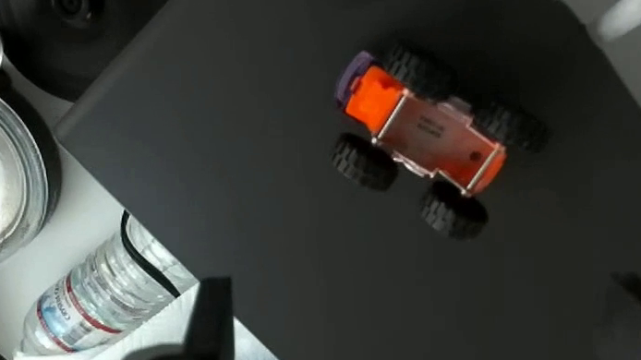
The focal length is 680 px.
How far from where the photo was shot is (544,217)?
306 millimetres

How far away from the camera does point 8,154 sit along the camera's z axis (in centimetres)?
49.8

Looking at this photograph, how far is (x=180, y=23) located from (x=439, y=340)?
0.191m

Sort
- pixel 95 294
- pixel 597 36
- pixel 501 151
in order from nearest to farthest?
pixel 501 151, pixel 597 36, pixel 95 294

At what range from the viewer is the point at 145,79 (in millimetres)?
305

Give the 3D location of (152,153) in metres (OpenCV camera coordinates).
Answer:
(-0.079, -0.012, 0.315)

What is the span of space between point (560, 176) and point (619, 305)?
157 mm

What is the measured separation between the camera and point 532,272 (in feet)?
1.030

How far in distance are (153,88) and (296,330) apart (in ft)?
0.448

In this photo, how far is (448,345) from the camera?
330 mm

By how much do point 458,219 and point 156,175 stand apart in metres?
0.142

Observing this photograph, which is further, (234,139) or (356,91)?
(234,139)

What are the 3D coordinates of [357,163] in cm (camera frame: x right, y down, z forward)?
(1.4, -0.6, 25.9)

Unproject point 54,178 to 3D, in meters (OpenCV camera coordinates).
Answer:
(-0.206, -0.001, 0.515)

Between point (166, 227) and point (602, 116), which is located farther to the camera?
point (166, 227)

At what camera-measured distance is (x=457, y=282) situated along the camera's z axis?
31.9cm

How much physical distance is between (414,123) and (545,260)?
10.3cm

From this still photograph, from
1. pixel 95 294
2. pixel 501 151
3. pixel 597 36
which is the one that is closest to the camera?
pixel 501 151

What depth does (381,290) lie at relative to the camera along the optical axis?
1.063ft

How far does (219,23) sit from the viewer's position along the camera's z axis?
0.965ft

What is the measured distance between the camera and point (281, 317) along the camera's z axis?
13.14 inches

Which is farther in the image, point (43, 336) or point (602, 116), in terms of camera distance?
point (43, 336)

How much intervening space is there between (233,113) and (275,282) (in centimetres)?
8.6
